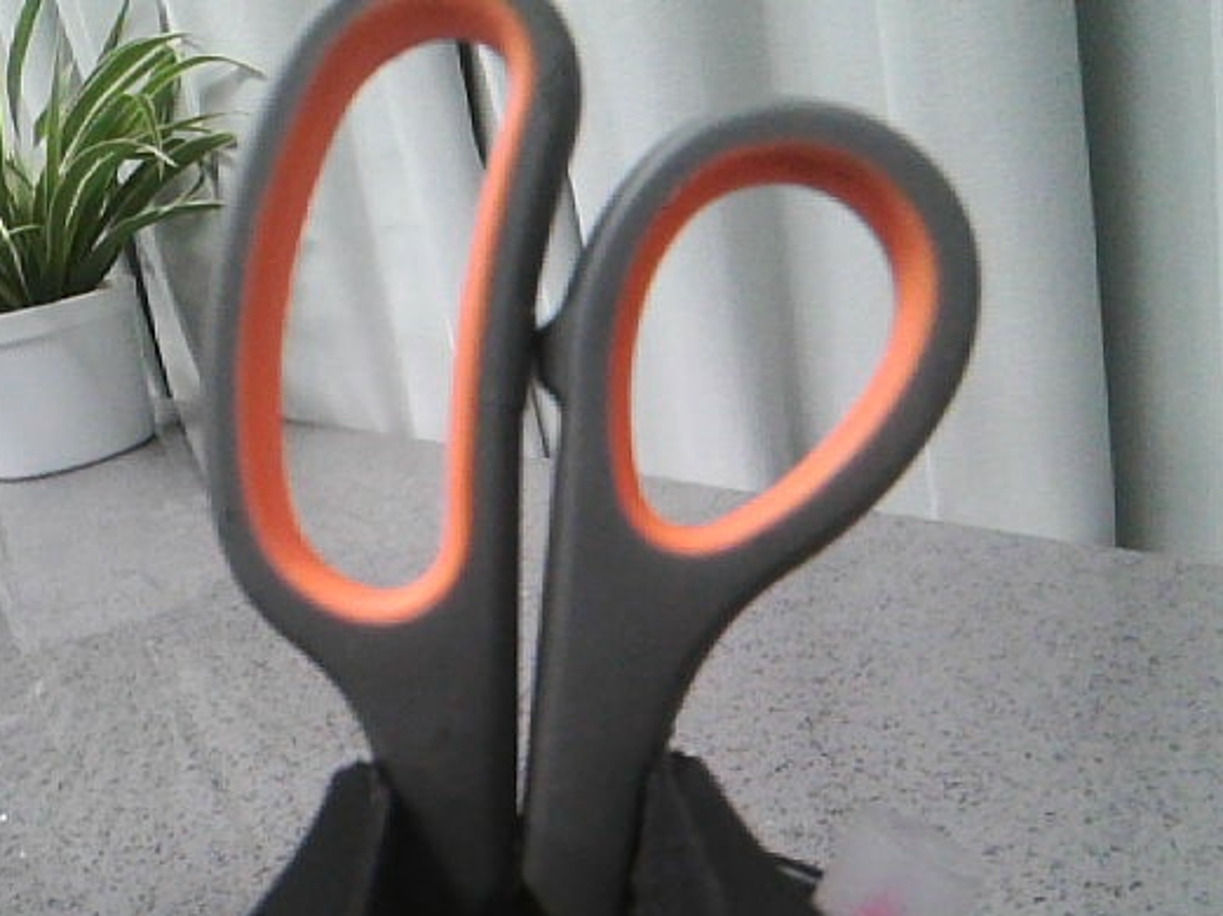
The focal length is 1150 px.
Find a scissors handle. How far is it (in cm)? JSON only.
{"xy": [421, 651], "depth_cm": 10.6}
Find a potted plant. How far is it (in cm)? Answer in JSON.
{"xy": [8, 221], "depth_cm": 87.1}
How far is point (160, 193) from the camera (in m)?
0.91
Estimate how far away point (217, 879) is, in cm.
34.9
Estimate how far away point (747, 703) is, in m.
0.39
